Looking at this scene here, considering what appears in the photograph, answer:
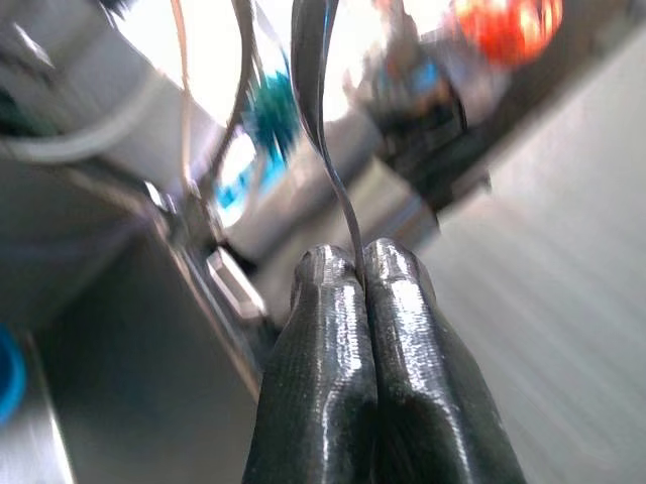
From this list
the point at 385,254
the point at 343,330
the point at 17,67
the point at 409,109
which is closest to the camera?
the point at 343,330

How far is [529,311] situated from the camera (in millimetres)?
547

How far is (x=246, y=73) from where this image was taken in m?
0.301

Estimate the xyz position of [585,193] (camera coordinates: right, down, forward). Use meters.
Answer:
(0.341, -0.067, 0.521)

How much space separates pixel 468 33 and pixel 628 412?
48.3 cm

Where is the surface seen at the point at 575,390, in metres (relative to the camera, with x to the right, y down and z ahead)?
(0.322, 0.191, 0.513)

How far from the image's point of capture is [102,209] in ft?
1.392

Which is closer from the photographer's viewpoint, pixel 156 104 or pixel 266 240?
pixel 156 104

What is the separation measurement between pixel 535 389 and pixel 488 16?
0.476 m

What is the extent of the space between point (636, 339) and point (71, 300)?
676 millimetres

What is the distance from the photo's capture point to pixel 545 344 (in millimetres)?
535

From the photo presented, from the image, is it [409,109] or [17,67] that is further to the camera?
[409,109]

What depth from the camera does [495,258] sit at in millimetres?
563

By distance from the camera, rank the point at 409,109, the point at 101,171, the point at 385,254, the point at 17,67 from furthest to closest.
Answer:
the point at 409,109 → the point at 101,171 → the point at 17,67 → the point at 385,254

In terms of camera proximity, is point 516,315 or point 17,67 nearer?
point 17,67

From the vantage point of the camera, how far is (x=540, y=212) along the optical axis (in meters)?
0.539

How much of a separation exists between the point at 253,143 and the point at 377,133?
0.617ft

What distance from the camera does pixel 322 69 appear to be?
0.239 feet

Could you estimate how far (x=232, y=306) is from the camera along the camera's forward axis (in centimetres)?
41.4

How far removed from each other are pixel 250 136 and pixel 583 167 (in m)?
0.448

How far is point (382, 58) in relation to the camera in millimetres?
457

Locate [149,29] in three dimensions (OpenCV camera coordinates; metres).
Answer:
(-0.177, -0.214, 0.392)

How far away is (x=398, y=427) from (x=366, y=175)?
1.433 ft
